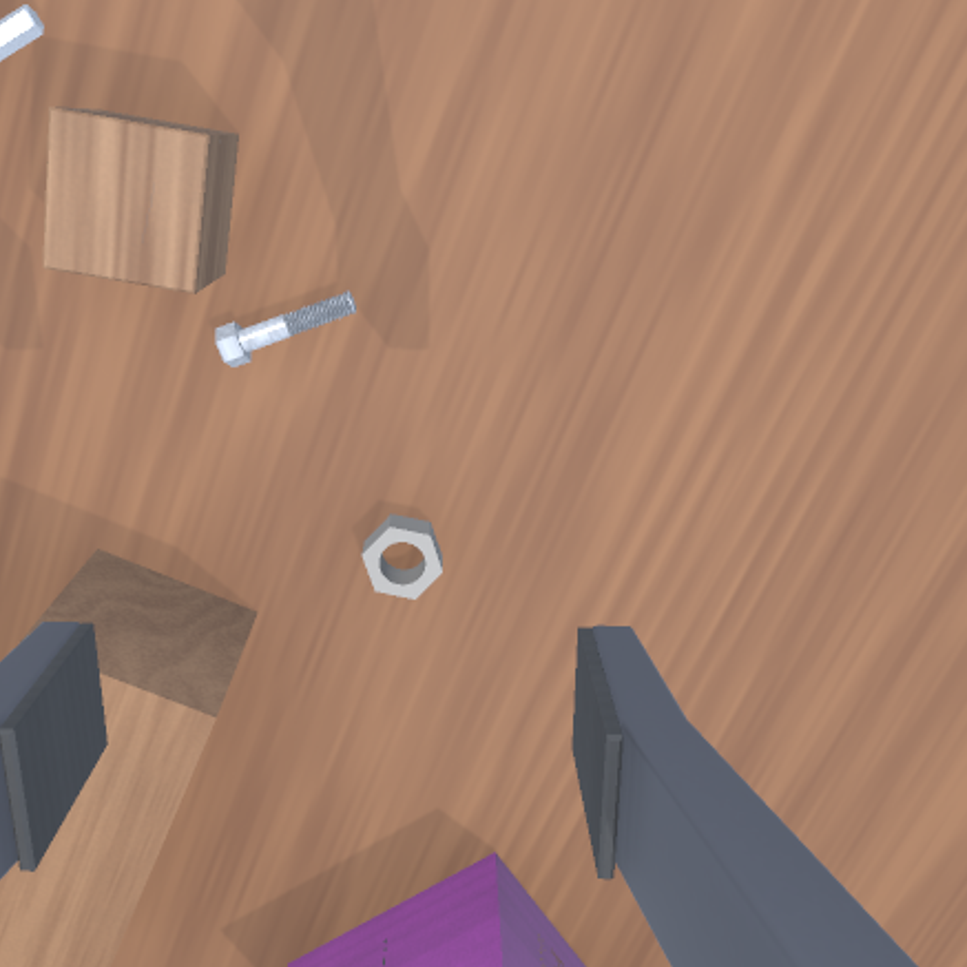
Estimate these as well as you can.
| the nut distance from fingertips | 7cm. |
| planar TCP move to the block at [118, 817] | Left by 4cm; down by 5cm. |
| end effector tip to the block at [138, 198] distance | 8cm. |
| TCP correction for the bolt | Left by 2cm; up by 3cm. |
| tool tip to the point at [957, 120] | 13cm. |
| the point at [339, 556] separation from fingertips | 8cm. |
